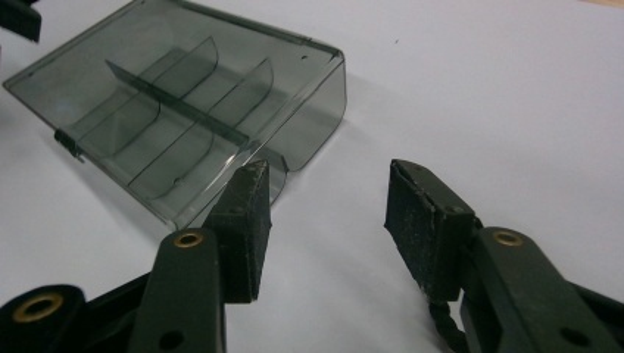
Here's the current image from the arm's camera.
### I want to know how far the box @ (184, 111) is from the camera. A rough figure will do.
That's 20 centimeters.

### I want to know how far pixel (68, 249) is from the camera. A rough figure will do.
That's 19 centimeters.

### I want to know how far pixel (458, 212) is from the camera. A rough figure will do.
That's 7 centimeters.

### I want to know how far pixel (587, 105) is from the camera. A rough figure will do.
That's 18 centimeters.

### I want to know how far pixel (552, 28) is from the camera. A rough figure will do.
That's 23 centimeters.

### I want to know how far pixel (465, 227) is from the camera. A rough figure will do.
That's 7 centimeters.

